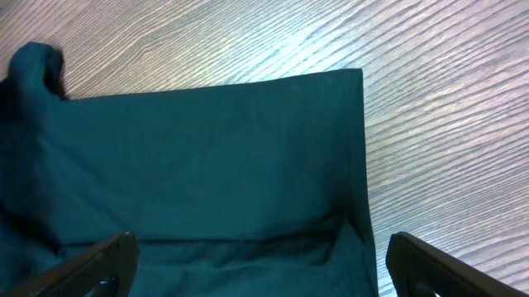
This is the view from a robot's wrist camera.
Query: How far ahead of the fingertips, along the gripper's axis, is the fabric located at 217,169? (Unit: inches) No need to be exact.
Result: 8
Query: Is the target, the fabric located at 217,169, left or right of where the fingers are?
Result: left
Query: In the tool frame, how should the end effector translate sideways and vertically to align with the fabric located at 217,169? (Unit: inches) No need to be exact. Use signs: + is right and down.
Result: [-2, 4]
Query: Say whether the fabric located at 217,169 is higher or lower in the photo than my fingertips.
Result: higher
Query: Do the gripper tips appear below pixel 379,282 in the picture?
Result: no
